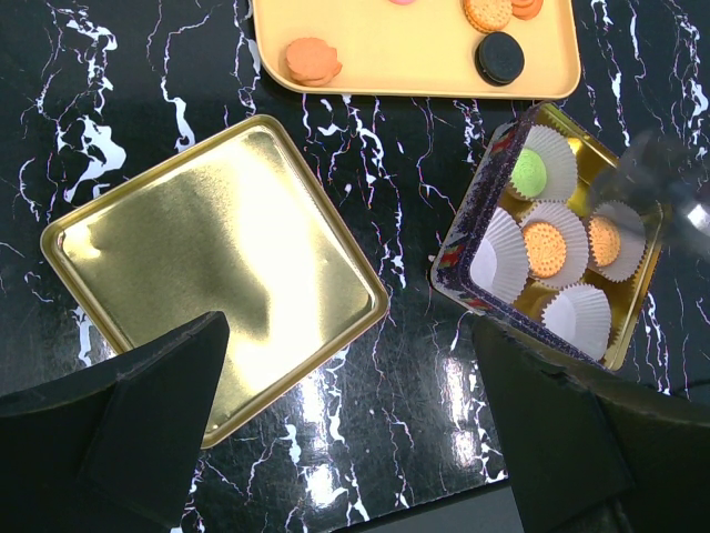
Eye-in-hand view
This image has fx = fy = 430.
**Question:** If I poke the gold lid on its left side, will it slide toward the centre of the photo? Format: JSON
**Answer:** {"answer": "yes"}

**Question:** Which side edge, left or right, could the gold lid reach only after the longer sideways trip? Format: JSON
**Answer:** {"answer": "right"}

